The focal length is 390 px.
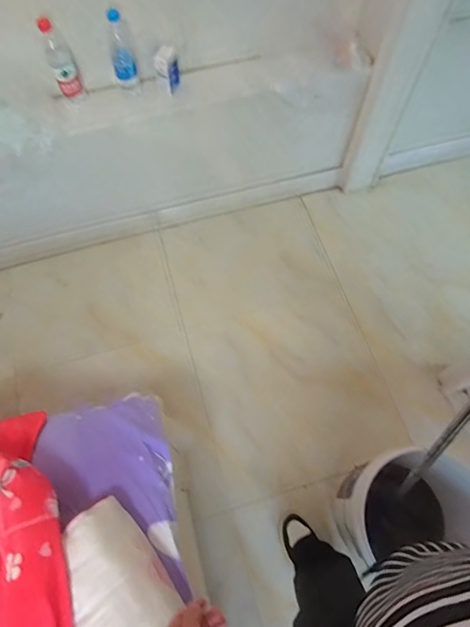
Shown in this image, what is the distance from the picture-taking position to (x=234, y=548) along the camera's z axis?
111.5cm

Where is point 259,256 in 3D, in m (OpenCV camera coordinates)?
(0.096, -0.220, 1.514)

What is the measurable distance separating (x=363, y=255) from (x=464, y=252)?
0.387 m

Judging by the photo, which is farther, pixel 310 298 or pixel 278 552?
pixel 310 298

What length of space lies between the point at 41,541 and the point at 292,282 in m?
1.124

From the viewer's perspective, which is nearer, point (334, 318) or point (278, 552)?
point (278, 552)

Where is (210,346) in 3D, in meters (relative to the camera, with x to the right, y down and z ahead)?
(-0.087, 0.116, 1.370)

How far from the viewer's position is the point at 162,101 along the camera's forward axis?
1.130 meters

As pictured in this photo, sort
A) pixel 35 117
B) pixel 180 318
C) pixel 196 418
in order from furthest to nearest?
pixel 180 318 → pixel 196 418 → pixel 35 117

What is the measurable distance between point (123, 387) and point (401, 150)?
138.4 centimetres

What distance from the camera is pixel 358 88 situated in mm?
1268

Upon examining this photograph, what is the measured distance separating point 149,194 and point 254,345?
2.191 ft

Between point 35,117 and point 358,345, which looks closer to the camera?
point 35,117

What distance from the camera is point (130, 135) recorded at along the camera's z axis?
45.53 inches

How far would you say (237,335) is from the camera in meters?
1.391

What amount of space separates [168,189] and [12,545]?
1.183m

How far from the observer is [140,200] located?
4.737 ft

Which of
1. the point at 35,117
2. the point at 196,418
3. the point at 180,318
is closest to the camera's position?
the point at 35,117

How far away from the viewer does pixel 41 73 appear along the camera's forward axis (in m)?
1.070

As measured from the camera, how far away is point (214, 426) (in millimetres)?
1276

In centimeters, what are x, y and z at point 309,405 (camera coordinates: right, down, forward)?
(24.5, 30.4, 131.0)

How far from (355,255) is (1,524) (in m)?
1.333

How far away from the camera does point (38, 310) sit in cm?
150.3
